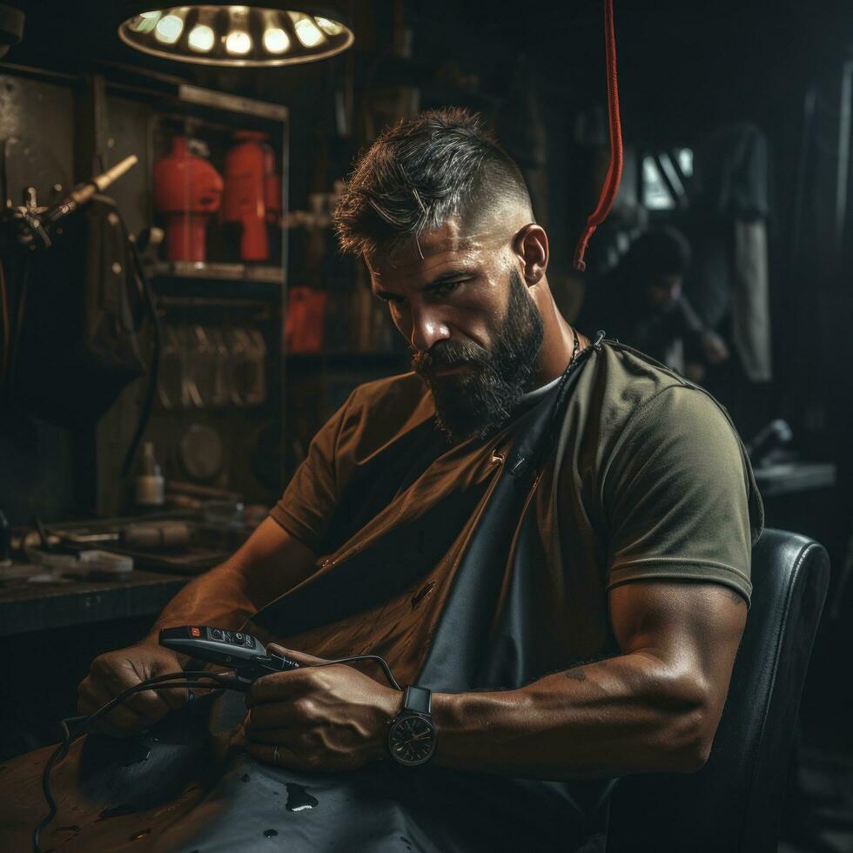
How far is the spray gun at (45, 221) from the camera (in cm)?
275.8
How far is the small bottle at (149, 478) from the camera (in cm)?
315.6
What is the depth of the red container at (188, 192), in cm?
321.5
